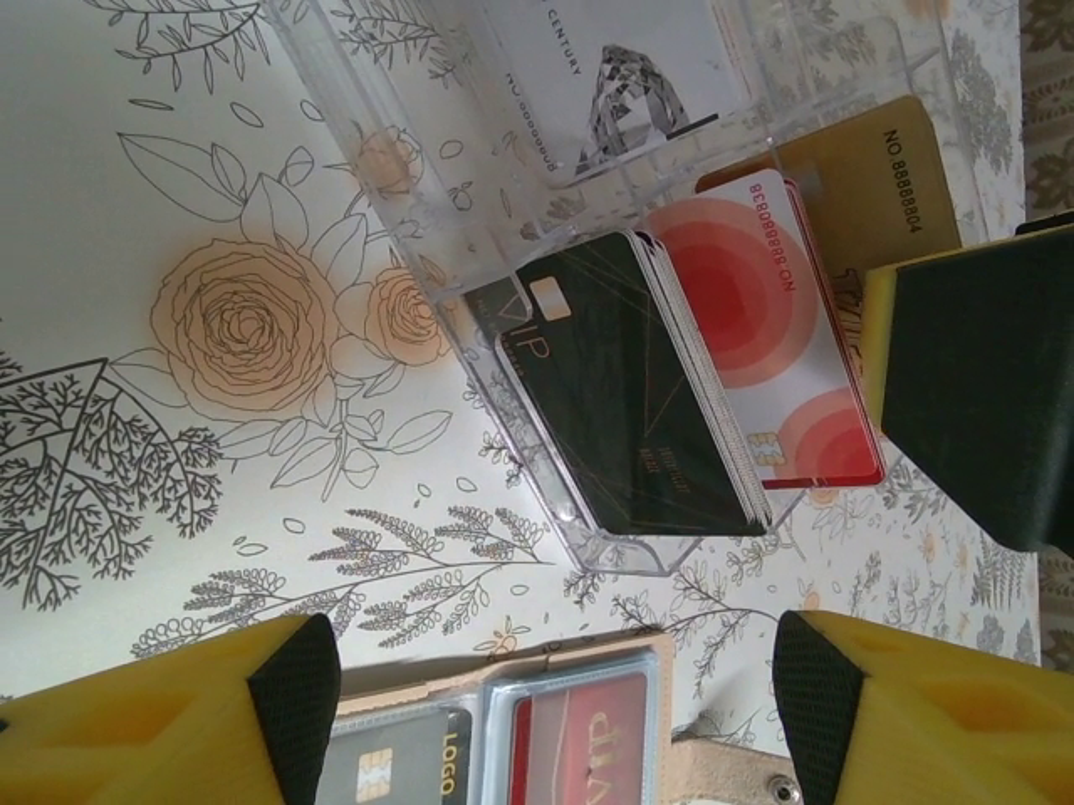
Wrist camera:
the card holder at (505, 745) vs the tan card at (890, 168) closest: tan card
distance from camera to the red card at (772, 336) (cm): 17
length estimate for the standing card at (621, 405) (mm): 84
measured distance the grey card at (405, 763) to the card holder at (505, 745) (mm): 31
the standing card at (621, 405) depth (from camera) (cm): 17
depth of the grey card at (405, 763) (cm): 16
